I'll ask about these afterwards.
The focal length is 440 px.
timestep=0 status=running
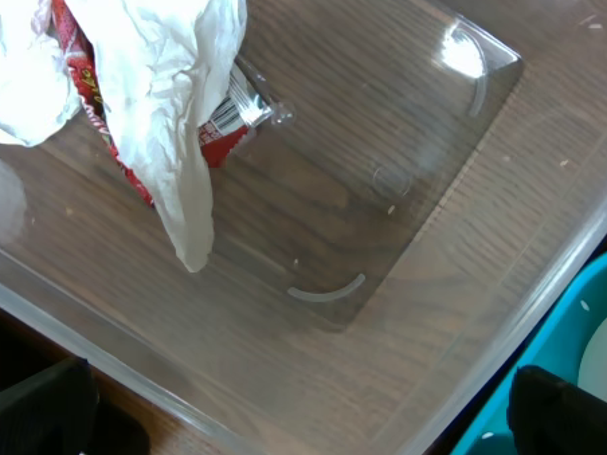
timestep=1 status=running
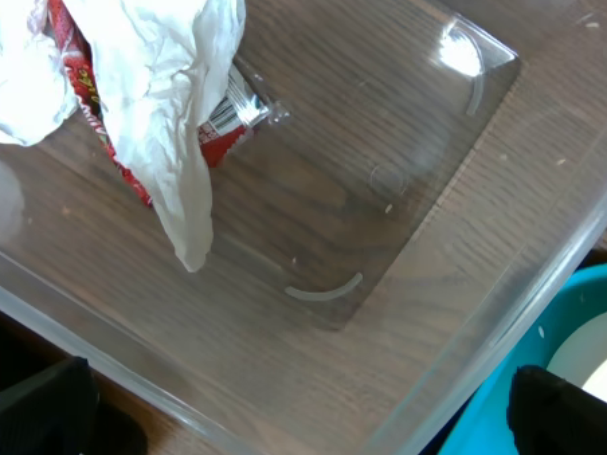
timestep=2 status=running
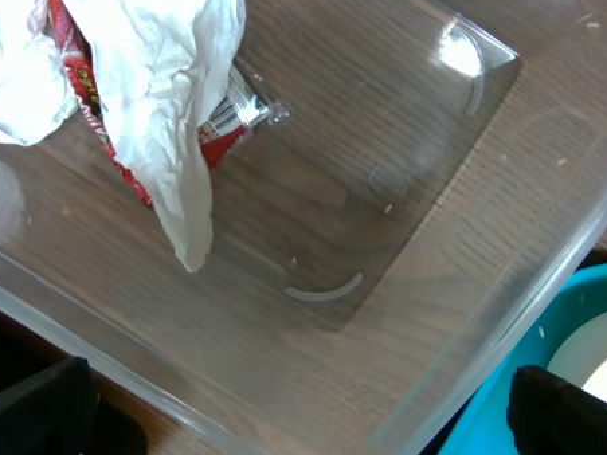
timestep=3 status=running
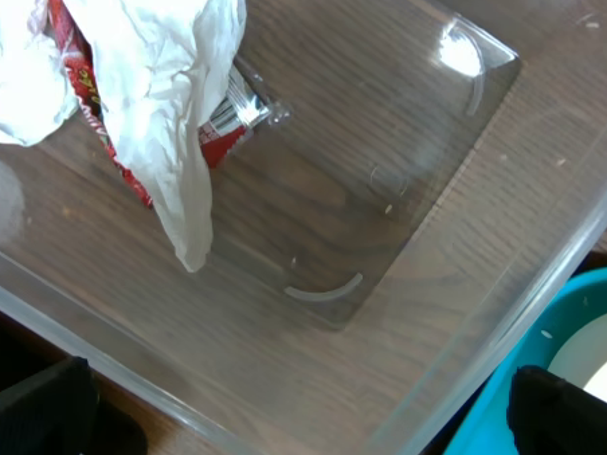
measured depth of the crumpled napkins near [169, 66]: 16.8 cm
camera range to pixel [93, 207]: 22.2 cm
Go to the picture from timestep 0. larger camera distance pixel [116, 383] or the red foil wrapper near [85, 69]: Pixel [116, 383]
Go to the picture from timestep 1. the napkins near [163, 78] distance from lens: 16.4 cm
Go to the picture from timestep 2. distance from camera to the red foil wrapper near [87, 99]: 17.5 cm
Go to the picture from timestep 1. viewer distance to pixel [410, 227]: 21.0 cm
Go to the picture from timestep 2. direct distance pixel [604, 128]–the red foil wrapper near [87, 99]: 22.6 cm
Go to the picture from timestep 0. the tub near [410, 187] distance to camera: 21.0 cm
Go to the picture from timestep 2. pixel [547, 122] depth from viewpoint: 19.9 cm
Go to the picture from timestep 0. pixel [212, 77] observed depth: 18.1 cm
